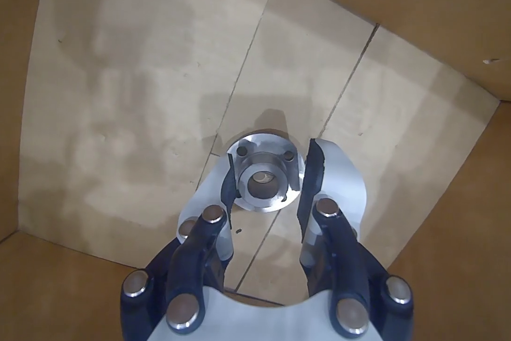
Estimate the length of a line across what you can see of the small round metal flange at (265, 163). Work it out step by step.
True span: about 4.8 cm
Opposite edges: (261, 132), (273, 211)
Span in pixels = sqrt((273 - 261)^2 + (211 - 132)^2) = 80 px
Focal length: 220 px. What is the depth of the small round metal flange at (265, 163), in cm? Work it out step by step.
Depth = focal length * true span / span in pixels = 220 * 4.8 / 80 = 13.2 cm
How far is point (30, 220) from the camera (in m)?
0.15
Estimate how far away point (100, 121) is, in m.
0.13
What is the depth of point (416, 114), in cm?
14.4
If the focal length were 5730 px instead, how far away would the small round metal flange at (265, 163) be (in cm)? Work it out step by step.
Depth = focal length * true span / span in pixels = 5730 * 4.8 / 80 = 343.8 cm
